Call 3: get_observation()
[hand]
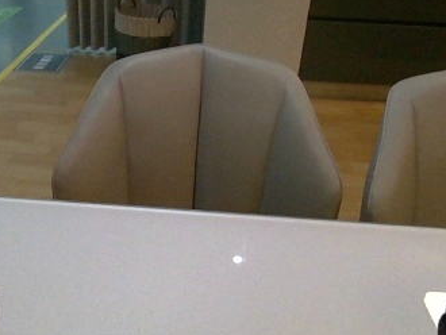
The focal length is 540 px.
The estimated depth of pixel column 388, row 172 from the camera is 88.5 cm.
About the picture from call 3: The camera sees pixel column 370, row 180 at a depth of 89.5 cm.
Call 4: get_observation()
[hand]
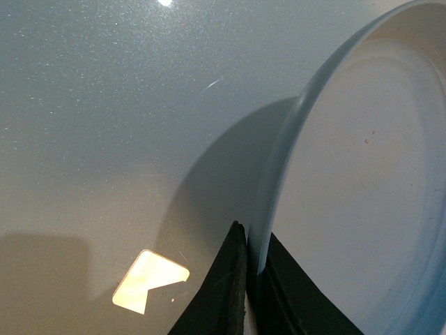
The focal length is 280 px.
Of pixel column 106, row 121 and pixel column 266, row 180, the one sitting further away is pixel column 106, row 121.
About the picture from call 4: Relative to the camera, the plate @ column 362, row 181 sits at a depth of 14.7 cm.
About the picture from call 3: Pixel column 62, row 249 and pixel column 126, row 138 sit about 24.6 cm from each other.
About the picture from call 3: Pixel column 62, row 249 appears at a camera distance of 72.0 cm.
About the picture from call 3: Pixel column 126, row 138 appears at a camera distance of 89.7 cm.
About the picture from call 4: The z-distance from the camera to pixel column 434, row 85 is 15.8 cm.
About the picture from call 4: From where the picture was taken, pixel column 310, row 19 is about 16.8 cm away.
